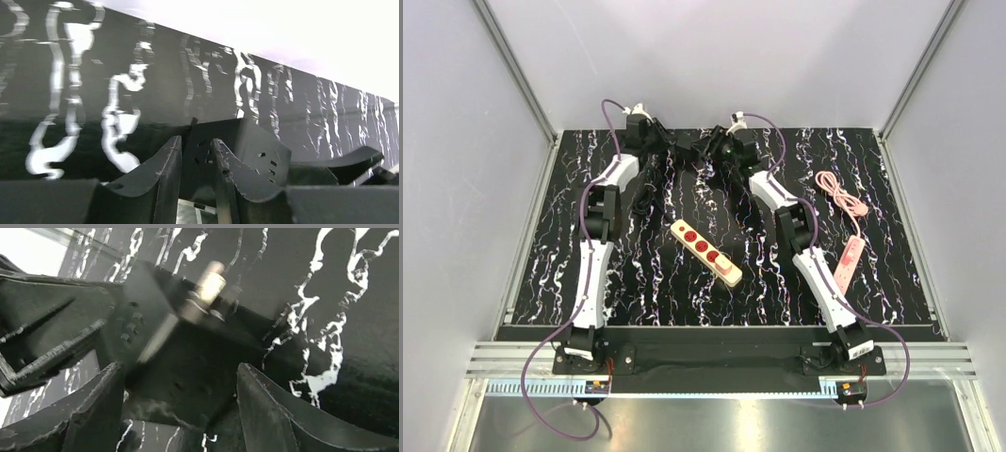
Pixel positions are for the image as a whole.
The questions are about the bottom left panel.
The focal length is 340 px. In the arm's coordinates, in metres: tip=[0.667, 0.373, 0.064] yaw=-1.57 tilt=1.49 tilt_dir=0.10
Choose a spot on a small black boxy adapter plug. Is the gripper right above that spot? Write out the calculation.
Small black boxy adapter plug: pixel (172, 336)
Spot straight below the gripper: (180, 371)
Gap right in the image ≈ 0.012 m, after correcting for the viewing angle (in raw pixels, the point is left of the landing spot)
Gap up in the image ≈ 0.007 m
Image right, in the arm's axes = (cos(yaw), sin(yaw)) = (cos(-1.57), sin(-1.57)) = (0.001, -1.000)
Image up, in the arm's axes = (-sin(yaw), cos(yaw)) = (1.000, 0.001)
Move = gap right * image right + gap up * image up = 0.012 * (0.001, -1.000) + 0.007 * (1.000, 0.001) = (0.007, -0.012) m
New position = tip + move = (0.667, 0.373) + (0.007, -0.012) = (0.674, 0.361) m
Length of the move = sqrt(0.007^2 + (-0.012)^2) = 0.014 m
Lined up (within 0.02 m)? 0.014 < 0.02, so yes
